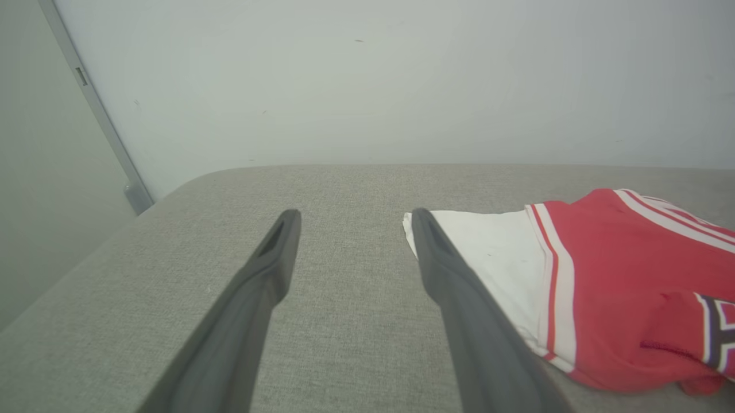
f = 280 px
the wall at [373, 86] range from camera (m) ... 0.532
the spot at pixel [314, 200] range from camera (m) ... 0.343
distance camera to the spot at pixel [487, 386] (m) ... 0.053
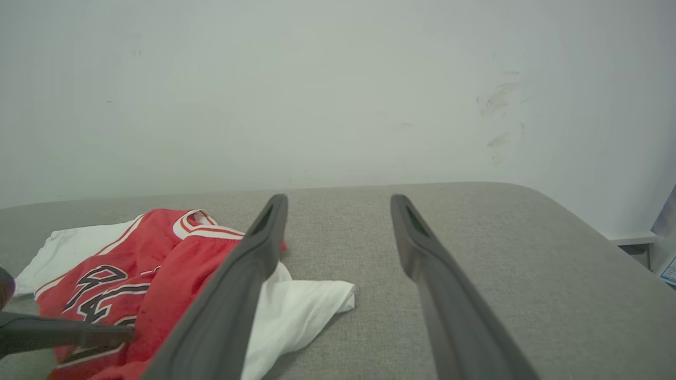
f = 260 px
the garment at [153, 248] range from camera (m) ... 0.270
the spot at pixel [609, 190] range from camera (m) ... 0.622
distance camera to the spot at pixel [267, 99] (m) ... 0.553
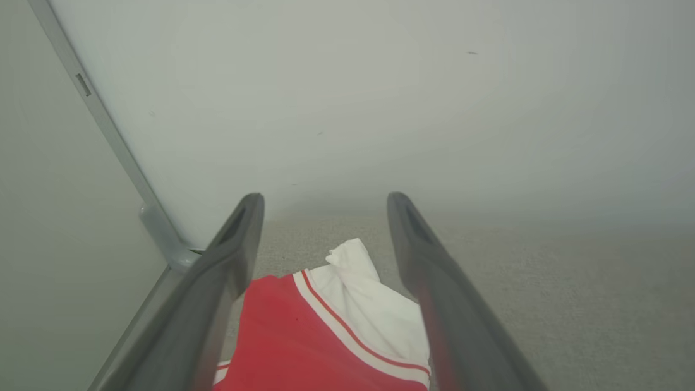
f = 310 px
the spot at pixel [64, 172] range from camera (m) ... 0.479
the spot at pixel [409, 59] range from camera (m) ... 0.401
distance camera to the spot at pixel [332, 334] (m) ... 0.264
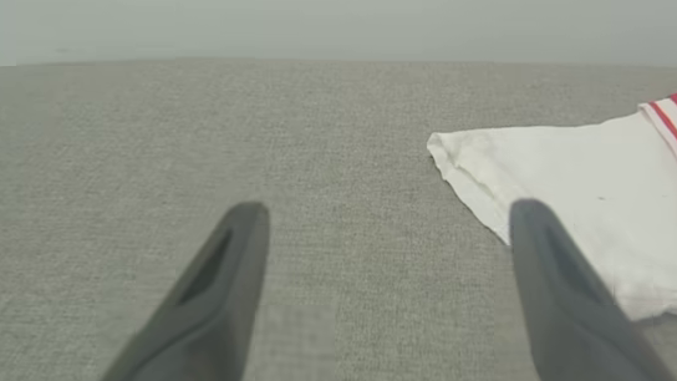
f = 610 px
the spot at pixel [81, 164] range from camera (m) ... 0.323
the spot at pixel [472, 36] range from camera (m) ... 0.576
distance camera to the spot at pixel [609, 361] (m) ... 0.069
